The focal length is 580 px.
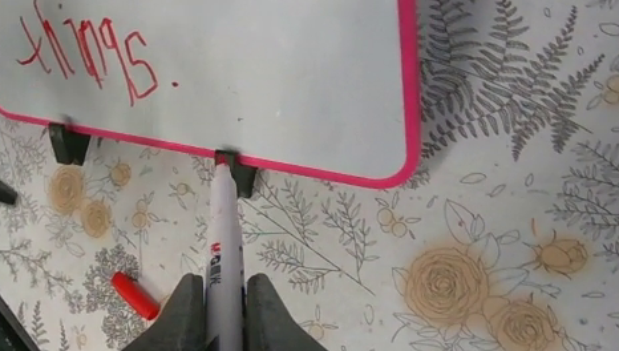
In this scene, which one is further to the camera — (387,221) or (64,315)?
(64,315)

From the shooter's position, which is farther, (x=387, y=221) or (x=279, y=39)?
(x=387, y=221)

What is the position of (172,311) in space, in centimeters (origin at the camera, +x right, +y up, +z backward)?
(-2.7, -2.7, -10.8)

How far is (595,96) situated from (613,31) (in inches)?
1.25

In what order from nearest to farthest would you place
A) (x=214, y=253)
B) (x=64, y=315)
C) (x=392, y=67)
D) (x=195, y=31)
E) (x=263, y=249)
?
(x=214, y=253), (x=392, y=67), (x=195, y=31), (x=263, y=249), (x=64, y=315)

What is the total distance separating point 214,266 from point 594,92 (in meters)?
0.227

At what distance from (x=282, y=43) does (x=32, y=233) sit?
0.291 meters

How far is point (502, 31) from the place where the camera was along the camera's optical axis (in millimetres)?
316

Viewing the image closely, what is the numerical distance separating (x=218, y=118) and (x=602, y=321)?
8.42 inches

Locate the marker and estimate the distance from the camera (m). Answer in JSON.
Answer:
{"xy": [225, 228], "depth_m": 0.156}

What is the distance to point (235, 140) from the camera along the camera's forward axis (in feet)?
1.075

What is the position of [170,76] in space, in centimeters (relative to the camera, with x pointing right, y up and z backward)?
(-7.8, 5.5, -31.7)

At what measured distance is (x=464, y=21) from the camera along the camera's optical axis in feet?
1.068

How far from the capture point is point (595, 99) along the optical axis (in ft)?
0.966

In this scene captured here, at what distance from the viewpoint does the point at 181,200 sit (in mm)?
383

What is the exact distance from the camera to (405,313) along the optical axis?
1.030 feet

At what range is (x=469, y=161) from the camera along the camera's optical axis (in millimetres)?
313

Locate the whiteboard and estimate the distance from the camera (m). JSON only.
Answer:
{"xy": [259, 35], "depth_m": 0.273}

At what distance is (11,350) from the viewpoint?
0.430m
